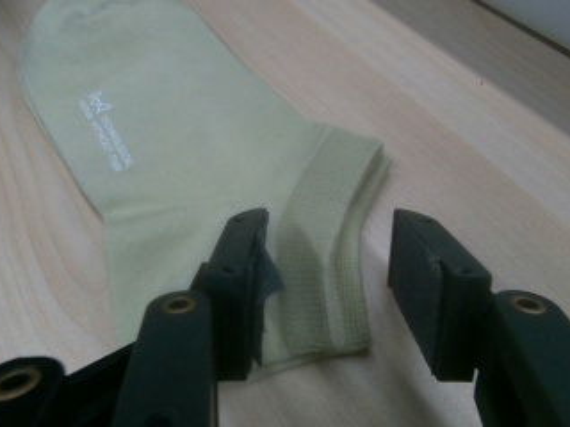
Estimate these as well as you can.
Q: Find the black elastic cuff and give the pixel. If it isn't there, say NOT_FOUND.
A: NOT_FOUND
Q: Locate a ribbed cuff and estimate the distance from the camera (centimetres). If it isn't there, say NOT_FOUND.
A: (330, 241), 10.4 cm
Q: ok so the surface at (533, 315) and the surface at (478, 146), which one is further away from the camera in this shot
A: The surface at (478, 146) sits farther back.
